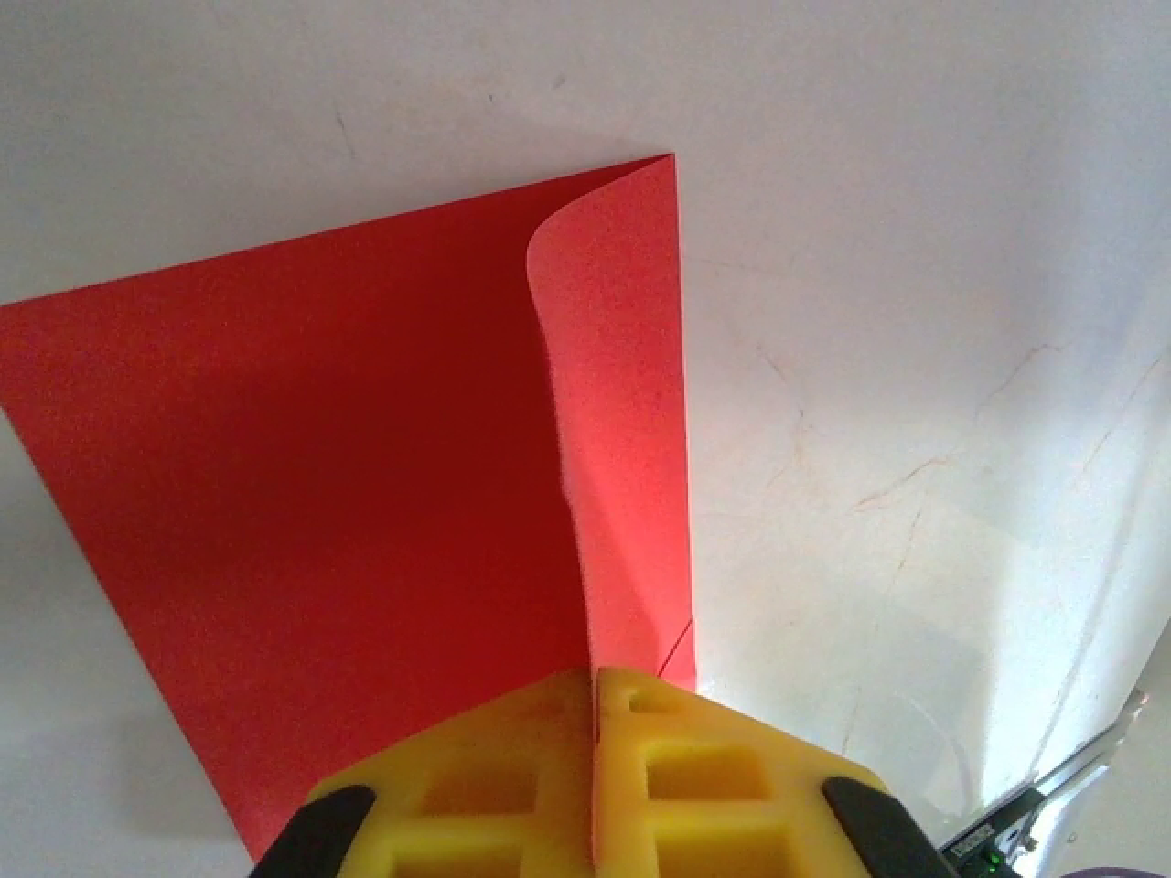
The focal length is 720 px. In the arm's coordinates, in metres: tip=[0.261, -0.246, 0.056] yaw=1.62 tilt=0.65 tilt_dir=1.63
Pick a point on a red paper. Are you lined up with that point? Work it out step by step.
Red paper: at (302, 447)
Going straight down, the gripper lands at: (469, 578)
Offset right in the image ≈ -0.022 m
Offset up in the image ≈ 0.030 m
Image right, in the arm's axes = (cos(yaw), sin(yaw)) = (cos(1.62), sin(1.62)) = (-0.049, 0.999)
Image up, in the arm's axes = (-sin(yaw), cos(yaw)) = (-0.999, -0.049)
Move = offset right * image right + offset up * image up = -0.022 * (-0.049, 0.999) + 0.030 * (-0.999, -0.049) = (-0.029, -0.023) m
New position = tip + move = (0.261, -0.246) + (-0.029, -0.023) = (0.232, -0.269) m
Length of the move = sqrt((-0.029)^2 + (-0.023)^2) = 0.037 m
Lined up (within 0.02 m)? 0.037 >= 0.02, so no
